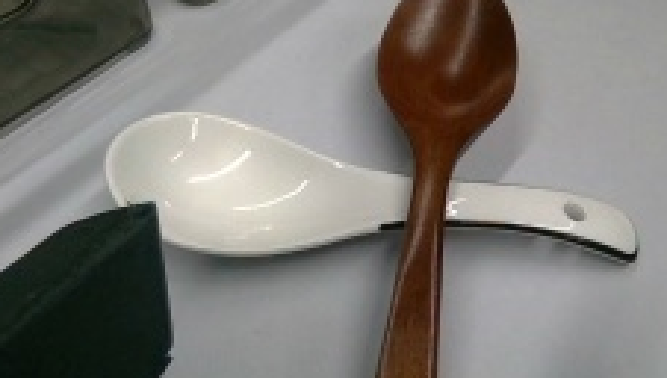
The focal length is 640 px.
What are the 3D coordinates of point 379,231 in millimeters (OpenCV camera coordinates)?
(13, 11, 171)

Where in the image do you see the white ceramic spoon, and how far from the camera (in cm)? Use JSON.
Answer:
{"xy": [284, 190], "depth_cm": 16.9}

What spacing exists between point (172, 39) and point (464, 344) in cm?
14.3

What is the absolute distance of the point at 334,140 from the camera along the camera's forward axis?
194mm

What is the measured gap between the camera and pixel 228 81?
21.1 cm

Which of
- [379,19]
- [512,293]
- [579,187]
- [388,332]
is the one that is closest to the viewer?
[388,332]

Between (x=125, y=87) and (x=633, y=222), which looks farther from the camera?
(x=125, y=87)

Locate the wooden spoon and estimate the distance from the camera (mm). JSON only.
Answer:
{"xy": [423, 196], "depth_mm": 156}

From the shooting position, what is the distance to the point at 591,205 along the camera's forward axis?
0.530ft

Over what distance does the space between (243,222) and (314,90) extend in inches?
2.50

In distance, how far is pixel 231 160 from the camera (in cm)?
17.1

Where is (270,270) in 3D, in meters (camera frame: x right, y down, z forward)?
(-0.015, 0.020, 0.165)

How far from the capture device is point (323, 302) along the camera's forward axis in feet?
0.52

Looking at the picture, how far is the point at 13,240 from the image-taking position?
175 millimetres

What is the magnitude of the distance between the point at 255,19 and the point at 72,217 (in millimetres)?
95

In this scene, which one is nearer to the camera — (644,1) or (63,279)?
(63,279)

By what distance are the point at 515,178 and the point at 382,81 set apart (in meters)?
0.05

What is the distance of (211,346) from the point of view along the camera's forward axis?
0.502 feet

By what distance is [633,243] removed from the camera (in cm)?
15.9
